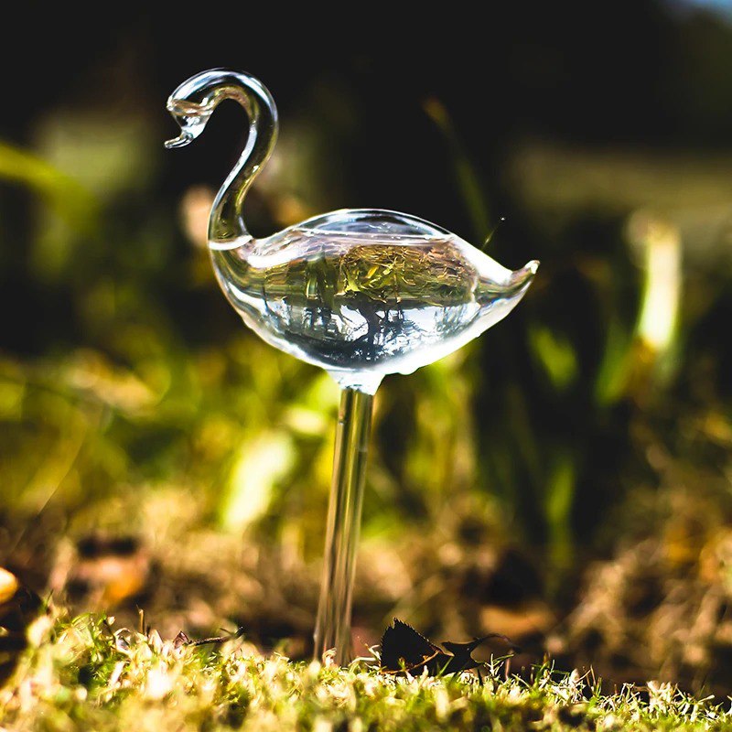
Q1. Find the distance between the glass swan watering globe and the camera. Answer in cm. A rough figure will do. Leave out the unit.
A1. 46

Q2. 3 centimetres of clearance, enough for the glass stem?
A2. yes

